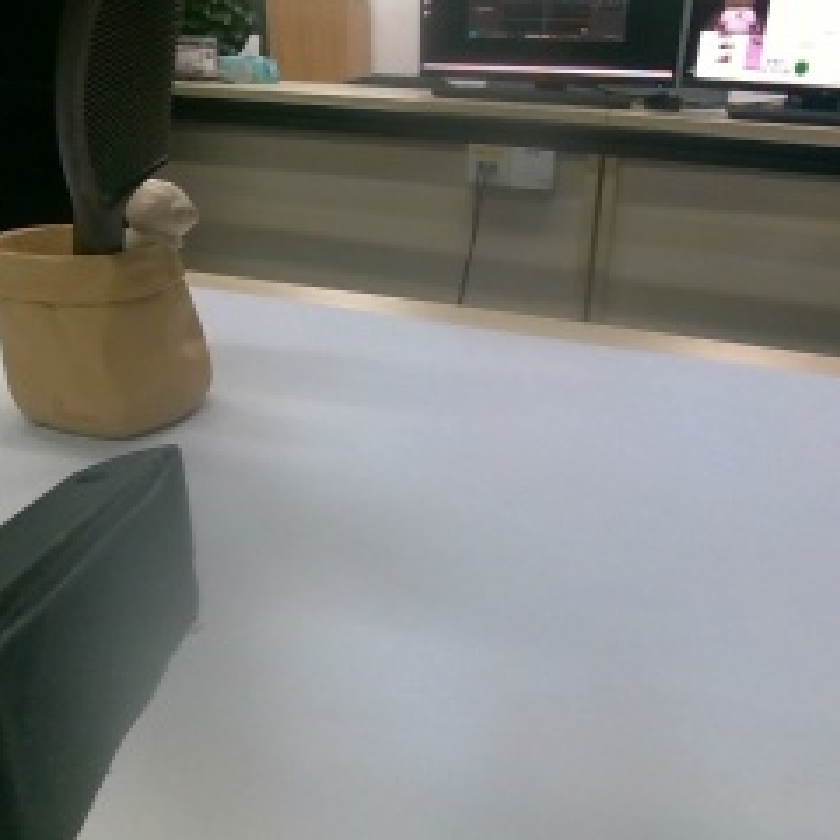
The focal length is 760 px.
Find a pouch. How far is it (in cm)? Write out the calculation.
Pixel: (92, 313)
Edge pixels: (86, 255), (120, 434)
Apparent size = √((120 − 86)² + (434 − 255)²) = 182 px
Physical size ≈ 7.4 cm
Distance from the camera = focal length × physical size / apparent size = 760 × 7.4 / 182 = 30.9 cm
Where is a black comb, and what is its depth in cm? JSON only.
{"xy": [110, 127], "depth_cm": 25.5}
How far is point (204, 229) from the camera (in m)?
1.751
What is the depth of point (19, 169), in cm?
132.3
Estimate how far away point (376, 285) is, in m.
1.698
